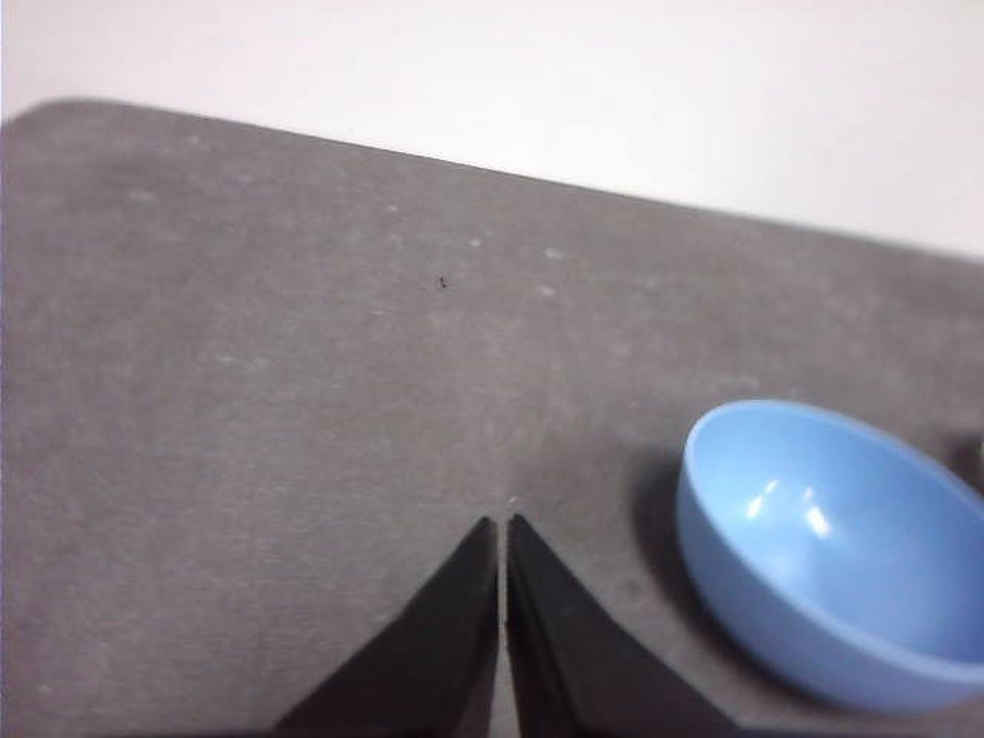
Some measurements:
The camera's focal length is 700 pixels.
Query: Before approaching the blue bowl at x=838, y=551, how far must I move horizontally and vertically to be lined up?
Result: 148 mm right, 114 mm down
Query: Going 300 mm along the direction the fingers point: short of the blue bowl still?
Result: no
